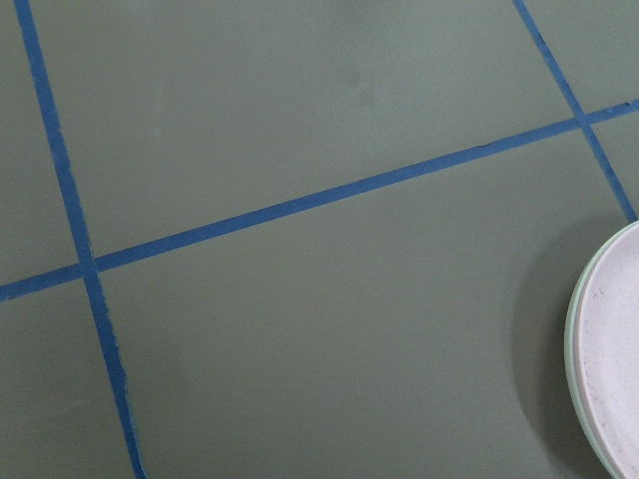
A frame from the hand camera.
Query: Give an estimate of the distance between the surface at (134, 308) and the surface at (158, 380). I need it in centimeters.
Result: 5 cm
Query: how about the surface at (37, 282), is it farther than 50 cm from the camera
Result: no
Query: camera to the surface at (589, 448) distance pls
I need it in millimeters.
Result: 324 mm
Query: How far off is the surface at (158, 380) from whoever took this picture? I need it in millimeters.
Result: 294 mm
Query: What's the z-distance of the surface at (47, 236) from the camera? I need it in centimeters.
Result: 31 cm
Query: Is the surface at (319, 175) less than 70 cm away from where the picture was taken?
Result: yes
